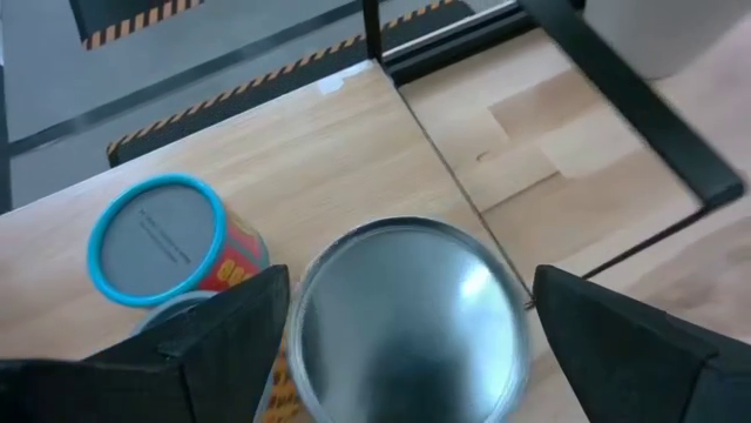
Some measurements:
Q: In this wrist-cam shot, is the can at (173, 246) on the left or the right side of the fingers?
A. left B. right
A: A.
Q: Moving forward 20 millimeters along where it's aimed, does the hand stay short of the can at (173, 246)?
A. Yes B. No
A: A.
